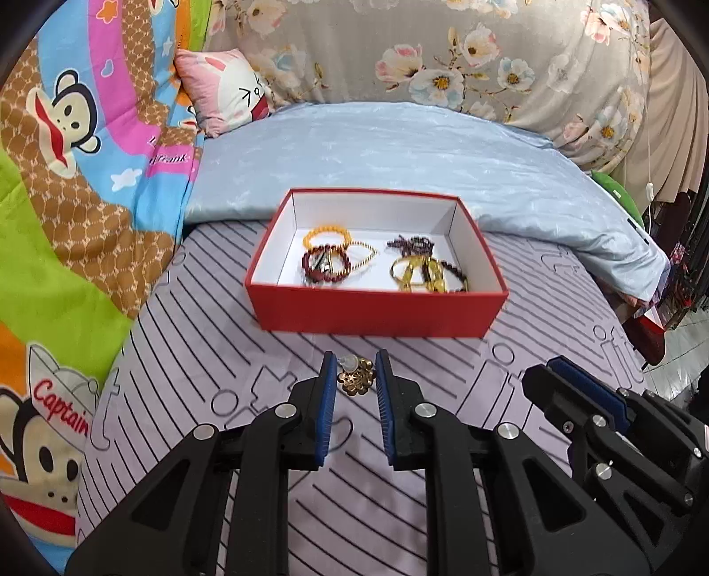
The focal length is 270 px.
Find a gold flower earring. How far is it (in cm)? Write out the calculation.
Position in the image: (356, 380)
Opposite edges: (356, 355), (356, 395)
Size in the image = 395 - 355 = 40 px
Real size ~ 1.9 cm
Distance from the camera = focal length * real size / size in the image = 270 * 1.9 / 40 = 12.8 cm
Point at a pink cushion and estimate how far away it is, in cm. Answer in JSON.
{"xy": [226, 95], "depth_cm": 62.2}
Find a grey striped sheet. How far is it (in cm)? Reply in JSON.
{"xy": [200, 355], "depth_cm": 22.9}
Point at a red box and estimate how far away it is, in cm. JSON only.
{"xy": [377, 310], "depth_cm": 22.5}
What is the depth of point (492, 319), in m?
0.233
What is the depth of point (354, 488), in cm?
16.0
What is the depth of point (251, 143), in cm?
57.4
